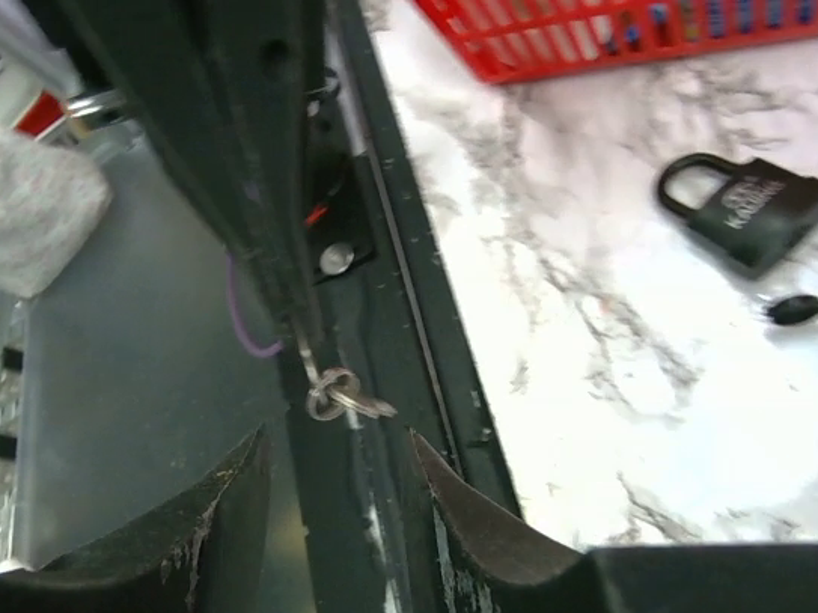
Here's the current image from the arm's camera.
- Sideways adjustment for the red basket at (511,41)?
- Right 11.4 cm
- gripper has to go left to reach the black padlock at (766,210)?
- No
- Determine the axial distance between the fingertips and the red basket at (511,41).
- Approx. 35.2 cm
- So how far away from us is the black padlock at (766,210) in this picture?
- Approx. 31.1 cm
